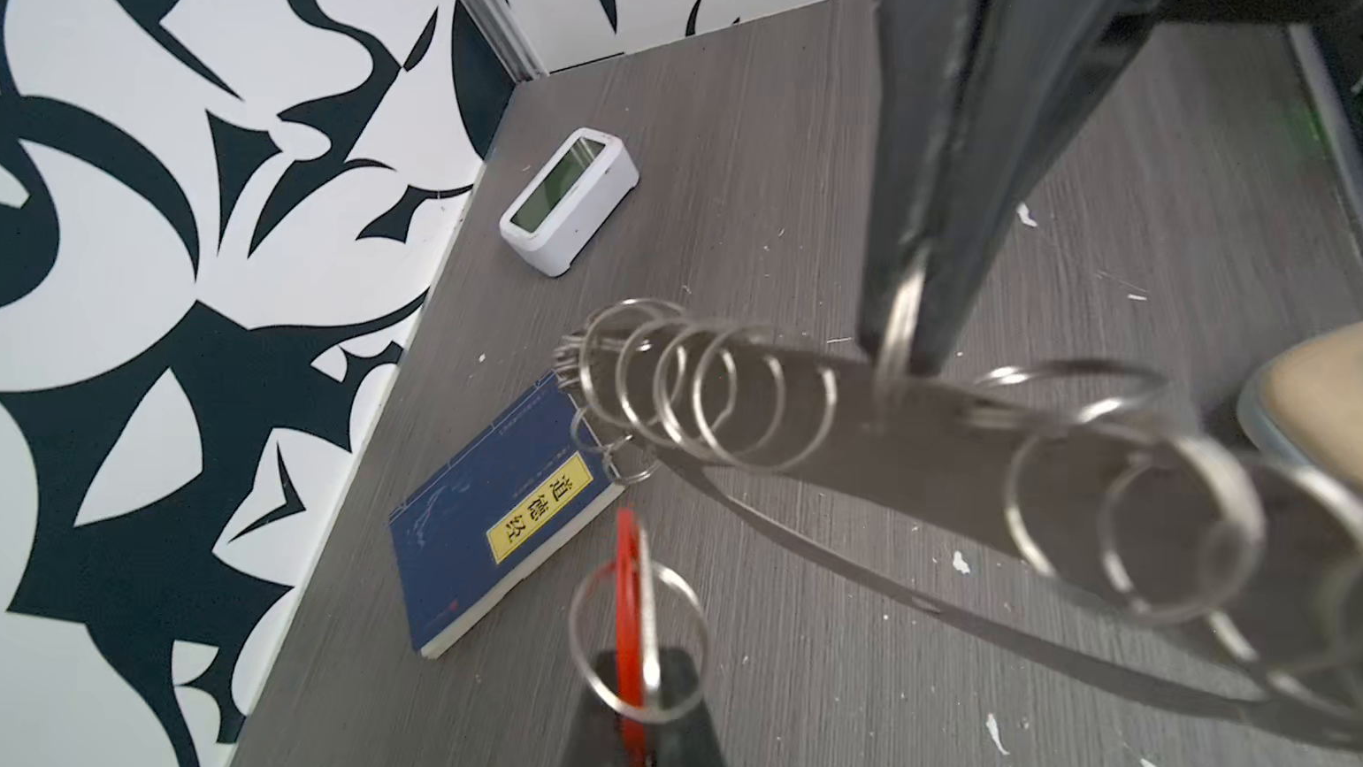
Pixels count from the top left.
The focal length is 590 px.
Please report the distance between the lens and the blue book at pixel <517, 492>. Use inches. 18.1 inches
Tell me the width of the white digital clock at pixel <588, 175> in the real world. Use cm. 8.0 centimeters
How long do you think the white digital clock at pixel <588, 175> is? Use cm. 13.9 centimeters
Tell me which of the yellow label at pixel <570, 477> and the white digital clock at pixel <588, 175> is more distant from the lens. The white digital clock
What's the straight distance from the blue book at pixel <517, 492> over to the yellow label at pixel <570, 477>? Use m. 0.047 meters
